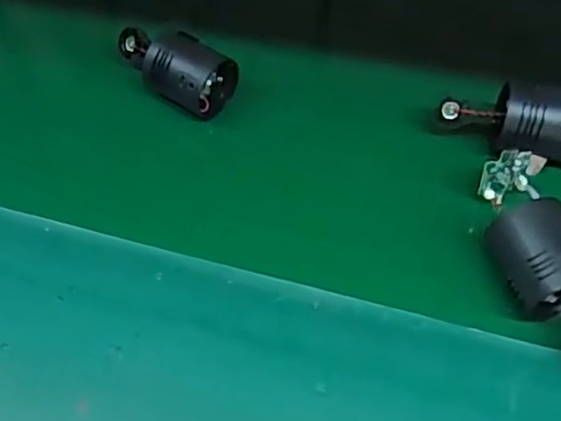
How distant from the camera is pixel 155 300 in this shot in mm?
459

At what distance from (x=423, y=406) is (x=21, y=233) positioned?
0.314 meters

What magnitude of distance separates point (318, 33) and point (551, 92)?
334mm

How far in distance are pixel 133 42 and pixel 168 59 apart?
0.066 meters

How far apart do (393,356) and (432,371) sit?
25 millimetres

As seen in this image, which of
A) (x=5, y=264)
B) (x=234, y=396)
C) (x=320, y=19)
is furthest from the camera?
(x=320, y=19)

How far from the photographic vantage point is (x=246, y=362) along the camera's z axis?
432 mm

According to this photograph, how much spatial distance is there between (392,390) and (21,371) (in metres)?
0.244

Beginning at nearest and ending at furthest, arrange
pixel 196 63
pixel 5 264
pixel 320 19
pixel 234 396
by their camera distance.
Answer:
pixel 234 396 → pixel 5 264 → pixel 196 63 → pixel 320 19

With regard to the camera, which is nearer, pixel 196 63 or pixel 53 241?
pixel 53 241

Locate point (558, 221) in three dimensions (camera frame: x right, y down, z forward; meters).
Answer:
(0.184, 0.007, 0.463)

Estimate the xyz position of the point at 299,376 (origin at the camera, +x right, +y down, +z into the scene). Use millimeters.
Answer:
(12, 108, 428)

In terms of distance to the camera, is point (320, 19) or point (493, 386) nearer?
point (493, 386)

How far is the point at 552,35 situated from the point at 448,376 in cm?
69.6

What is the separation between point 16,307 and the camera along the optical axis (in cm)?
45.2

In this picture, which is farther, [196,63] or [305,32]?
[305,32]

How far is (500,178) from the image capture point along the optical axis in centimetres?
51.3

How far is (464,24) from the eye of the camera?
1.003 meters

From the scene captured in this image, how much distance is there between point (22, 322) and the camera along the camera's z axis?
0.443 meters

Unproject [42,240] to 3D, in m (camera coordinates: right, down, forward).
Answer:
(-0.183, 0.023, 0.483)

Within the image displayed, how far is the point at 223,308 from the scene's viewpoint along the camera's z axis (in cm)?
45.7

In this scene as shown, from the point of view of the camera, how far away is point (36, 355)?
429 millimetres

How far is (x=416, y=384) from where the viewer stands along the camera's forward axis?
0.425m
